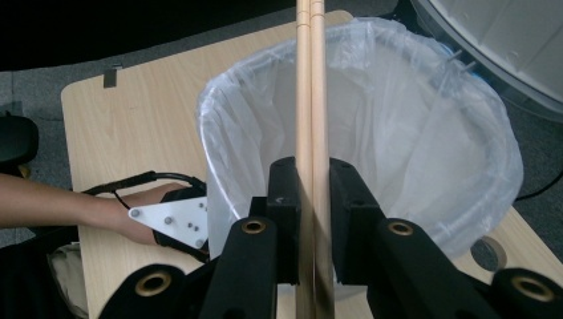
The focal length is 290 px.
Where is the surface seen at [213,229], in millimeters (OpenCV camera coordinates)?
(-45, 46, 194)

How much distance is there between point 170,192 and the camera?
319 millimetres

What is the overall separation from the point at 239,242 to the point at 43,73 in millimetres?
1844

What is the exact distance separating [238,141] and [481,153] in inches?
7.16

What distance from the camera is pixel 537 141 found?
1.329 meters

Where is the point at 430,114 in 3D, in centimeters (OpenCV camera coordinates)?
(12.9, -3.9, 24.6)

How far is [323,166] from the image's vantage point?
10.3 cm

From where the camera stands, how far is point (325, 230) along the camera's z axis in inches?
3.60

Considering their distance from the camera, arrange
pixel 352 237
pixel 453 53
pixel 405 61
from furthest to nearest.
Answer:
pixel 405 61
pixel 453 53
pixel 352 237

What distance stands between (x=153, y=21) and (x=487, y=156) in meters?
1.368

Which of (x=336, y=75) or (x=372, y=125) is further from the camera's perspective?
(x=372, y=125)

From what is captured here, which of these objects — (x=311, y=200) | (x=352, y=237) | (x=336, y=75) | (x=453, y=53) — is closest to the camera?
(x=352, y=237)

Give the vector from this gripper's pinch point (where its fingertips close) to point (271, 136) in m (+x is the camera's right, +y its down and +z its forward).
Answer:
(-0.018, -0.033, 0.183)

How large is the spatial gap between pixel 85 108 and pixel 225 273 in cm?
56.7

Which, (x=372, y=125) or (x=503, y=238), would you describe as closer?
(x=372, y=125)

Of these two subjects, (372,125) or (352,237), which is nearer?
(352,237)

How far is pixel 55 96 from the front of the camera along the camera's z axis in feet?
4.457

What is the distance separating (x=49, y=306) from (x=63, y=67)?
1.458m

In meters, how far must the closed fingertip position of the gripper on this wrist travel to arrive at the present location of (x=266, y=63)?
0.151

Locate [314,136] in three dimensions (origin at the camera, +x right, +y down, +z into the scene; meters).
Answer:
(0.013, -0.009, 0.109)

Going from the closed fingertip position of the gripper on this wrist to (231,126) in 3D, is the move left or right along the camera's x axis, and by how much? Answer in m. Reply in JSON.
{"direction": "left", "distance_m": 0.046}

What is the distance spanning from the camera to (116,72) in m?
0.543

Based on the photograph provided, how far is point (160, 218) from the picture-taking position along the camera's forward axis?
255mm

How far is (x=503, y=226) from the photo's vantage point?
425 mm

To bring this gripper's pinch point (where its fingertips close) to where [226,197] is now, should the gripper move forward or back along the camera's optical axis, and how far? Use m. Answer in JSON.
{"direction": "forward", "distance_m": 0.065}

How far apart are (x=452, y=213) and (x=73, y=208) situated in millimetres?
378

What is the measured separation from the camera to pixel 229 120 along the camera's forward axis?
216mm
